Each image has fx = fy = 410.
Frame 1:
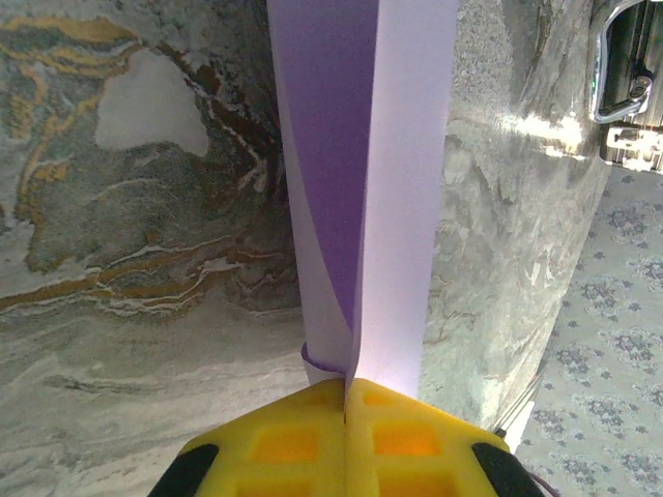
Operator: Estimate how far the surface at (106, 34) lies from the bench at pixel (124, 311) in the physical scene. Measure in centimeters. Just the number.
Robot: 5.1
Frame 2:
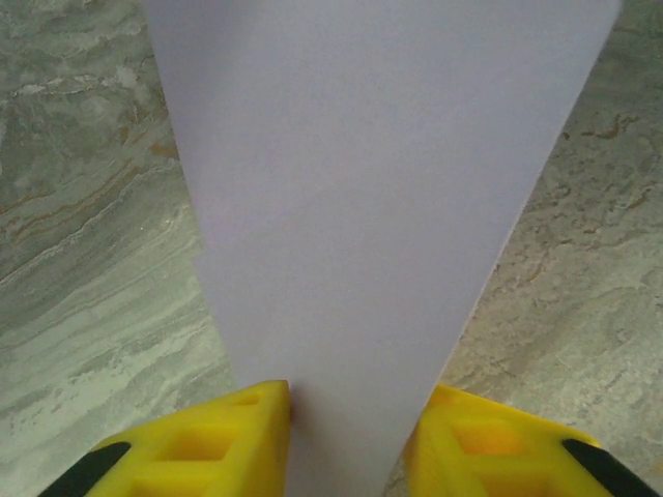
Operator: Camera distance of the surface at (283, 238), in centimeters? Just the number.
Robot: 11.1
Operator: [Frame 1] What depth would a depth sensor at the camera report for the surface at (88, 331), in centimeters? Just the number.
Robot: 7.8
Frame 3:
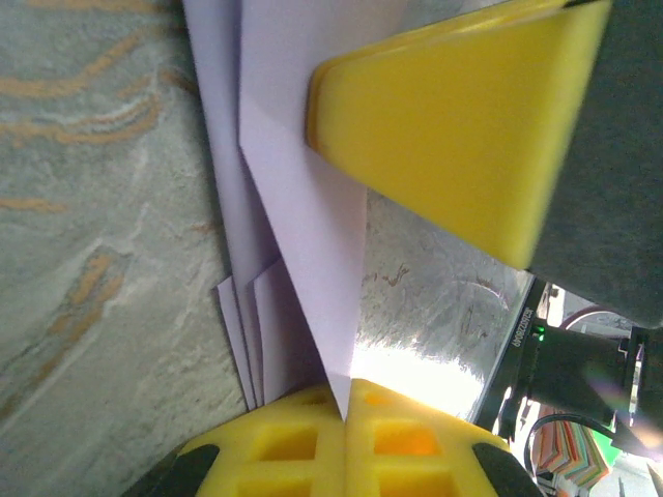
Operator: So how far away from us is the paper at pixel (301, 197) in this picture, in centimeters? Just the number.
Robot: 7.4
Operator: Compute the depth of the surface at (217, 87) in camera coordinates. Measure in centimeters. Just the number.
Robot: 5.8
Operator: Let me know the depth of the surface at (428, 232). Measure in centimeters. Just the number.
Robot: 13.7
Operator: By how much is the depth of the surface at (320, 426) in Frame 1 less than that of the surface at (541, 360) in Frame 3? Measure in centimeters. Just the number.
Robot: 23.2
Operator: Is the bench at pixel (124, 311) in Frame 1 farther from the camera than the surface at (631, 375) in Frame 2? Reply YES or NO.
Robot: NO
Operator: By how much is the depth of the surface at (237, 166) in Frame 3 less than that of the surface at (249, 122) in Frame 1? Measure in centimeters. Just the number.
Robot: 2.7
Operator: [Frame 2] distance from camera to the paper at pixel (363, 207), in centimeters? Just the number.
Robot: 10.4
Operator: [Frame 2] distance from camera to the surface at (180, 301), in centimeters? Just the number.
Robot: 11.5
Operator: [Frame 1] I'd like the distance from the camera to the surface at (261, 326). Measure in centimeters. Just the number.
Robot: 11.5
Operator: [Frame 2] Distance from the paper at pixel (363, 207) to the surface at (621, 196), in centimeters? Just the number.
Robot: 7.2
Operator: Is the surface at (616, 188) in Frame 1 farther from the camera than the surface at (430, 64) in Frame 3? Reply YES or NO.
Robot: YES
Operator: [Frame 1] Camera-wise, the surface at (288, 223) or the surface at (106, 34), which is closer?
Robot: surface at (106, 34)
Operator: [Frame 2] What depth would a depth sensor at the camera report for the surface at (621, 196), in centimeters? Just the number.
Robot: 11.1
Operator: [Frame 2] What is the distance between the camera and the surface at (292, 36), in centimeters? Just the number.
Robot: 11.8
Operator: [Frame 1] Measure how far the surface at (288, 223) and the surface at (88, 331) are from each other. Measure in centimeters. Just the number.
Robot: 5.2
